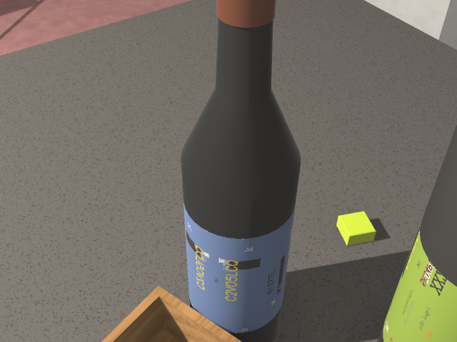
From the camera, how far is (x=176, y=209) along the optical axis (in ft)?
1.89

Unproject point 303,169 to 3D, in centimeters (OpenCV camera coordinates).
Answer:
(8.4, -0.1, 62.2)

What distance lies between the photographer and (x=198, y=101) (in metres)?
0.71

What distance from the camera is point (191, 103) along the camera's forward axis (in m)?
0.71

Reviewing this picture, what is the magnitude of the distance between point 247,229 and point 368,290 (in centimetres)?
20.8

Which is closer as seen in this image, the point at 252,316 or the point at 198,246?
the point at 198,246

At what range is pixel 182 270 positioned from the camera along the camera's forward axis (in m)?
0.52

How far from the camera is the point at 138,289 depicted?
50.3 cm

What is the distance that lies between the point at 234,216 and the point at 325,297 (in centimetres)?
20.0

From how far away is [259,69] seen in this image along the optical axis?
0.30 meters

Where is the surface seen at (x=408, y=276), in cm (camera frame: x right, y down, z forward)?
(11.8, 6.9, 36.7)

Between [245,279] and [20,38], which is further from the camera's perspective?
[20,38]

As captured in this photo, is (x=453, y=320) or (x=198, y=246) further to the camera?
(x=198, y=246)

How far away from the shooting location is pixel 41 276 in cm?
51.2

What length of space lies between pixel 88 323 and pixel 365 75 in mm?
494

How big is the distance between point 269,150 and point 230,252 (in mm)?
79

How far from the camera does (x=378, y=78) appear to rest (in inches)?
29.89
